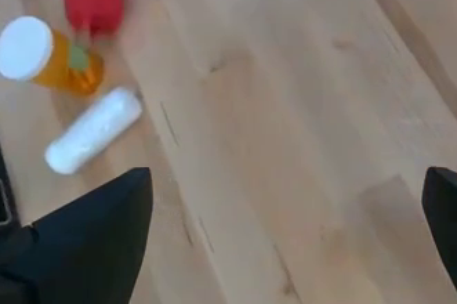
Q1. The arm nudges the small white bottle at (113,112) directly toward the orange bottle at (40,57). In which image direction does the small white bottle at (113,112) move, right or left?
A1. left

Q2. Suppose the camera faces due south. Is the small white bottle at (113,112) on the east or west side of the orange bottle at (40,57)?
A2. west

